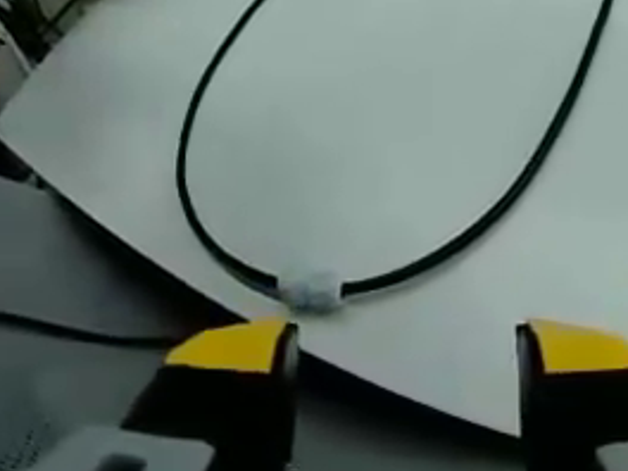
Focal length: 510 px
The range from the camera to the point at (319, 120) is 31.6 centimeters.
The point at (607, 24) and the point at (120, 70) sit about 43.9 centimeters from each other.
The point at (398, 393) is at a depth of 21.9 centimeters.
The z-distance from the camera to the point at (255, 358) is 10.0 centimeters.
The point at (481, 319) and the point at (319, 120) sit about 16.7 centimeters from each other.
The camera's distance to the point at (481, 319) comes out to 21.7 centimeters.
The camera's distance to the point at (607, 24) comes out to 25.4 centimeters.
